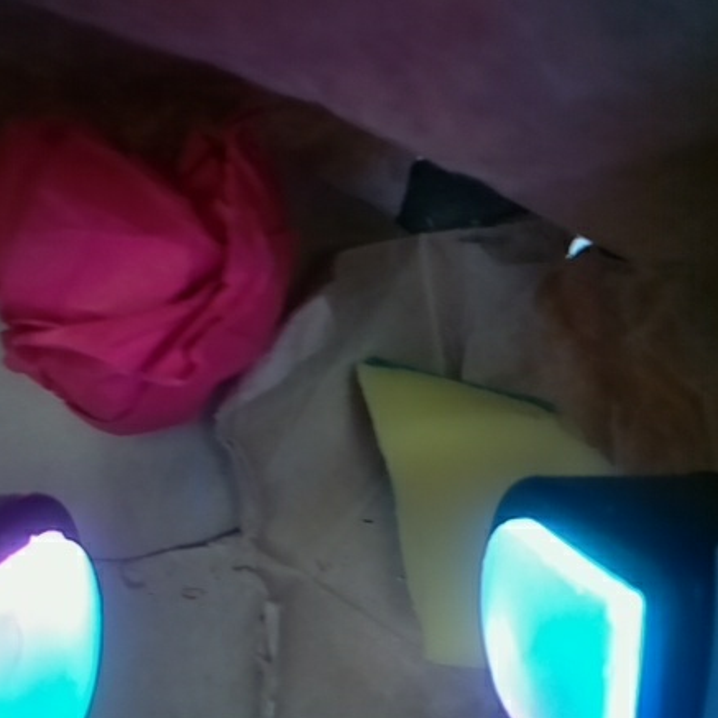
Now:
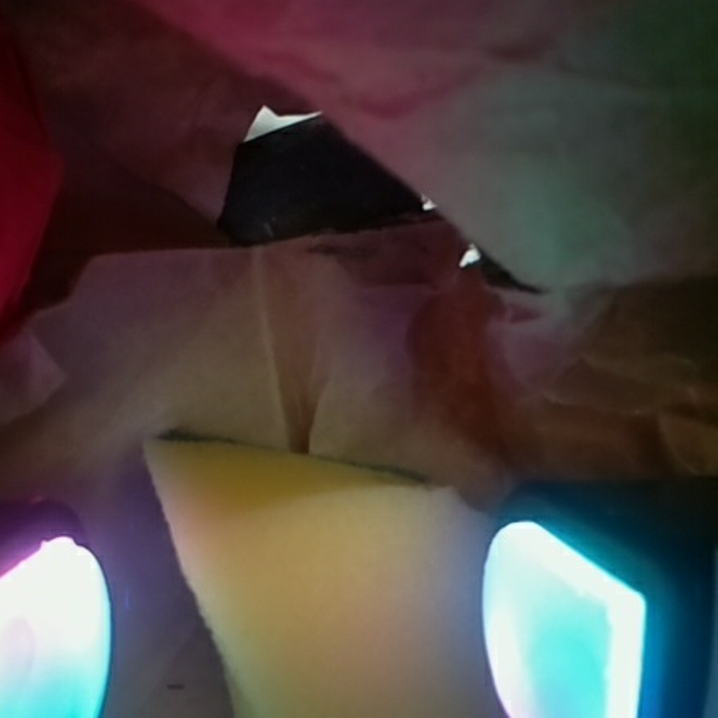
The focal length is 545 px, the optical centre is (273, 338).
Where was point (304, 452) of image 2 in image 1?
[458, 379]
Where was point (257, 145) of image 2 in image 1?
[423, 164]
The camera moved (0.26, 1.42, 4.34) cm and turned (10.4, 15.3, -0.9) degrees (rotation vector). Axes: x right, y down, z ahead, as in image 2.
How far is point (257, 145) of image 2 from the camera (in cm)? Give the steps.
Same point in image 1: (423, 164)
Lens distortion: small
Corrected for the turn = (423, 164) rotated by (-10.4, -15.3, 0.9) degrees = (272, 274)
Parallax in y = 274 - 145 = 129 px
Pixels from centre = 274 - 338 = -64 px
Depth = (focal length * move down - pixels from centre * move ahead) / parallax = (545 * 1.42 - (-64) * 4.34) / 129 = (773.9 - (-277.76)) / 129 = 1051.66 / 129 = 8.2 cm
